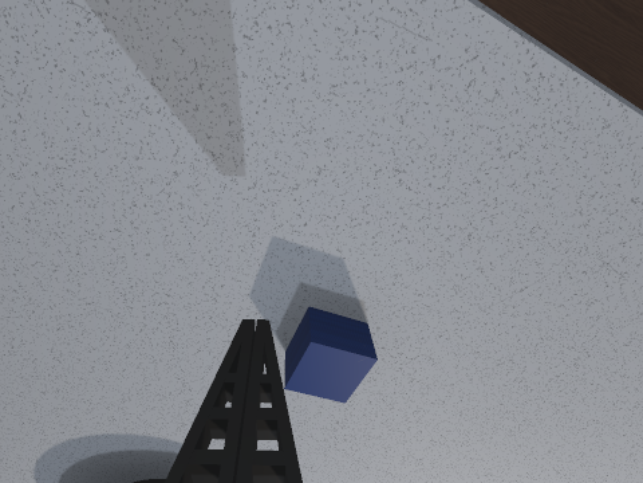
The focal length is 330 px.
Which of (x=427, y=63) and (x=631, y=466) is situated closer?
(x=427, y=63)

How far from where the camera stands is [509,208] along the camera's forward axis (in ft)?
0.518

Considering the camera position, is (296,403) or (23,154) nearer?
(23,154)

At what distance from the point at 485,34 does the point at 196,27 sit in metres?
0.102

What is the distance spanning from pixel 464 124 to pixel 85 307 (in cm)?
20.6

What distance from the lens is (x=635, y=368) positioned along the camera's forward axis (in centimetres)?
22.4

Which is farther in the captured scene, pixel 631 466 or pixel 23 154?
pixel 631 466

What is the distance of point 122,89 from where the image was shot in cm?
11.7

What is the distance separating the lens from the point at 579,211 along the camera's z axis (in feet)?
0.530

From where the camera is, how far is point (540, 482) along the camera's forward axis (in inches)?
11.74

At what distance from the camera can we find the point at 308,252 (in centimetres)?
16.1

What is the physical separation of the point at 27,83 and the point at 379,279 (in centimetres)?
17.1

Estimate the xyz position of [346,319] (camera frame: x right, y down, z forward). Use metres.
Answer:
(0.013, 0.044, 0.183)

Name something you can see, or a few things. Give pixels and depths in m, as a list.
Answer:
- block [328,356]: 0.163 m

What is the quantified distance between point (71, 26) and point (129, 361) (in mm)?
174

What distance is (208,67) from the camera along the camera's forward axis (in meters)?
0.117

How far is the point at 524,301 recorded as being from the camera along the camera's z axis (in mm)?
188

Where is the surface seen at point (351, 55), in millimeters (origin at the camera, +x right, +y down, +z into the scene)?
(10, -67, 120)
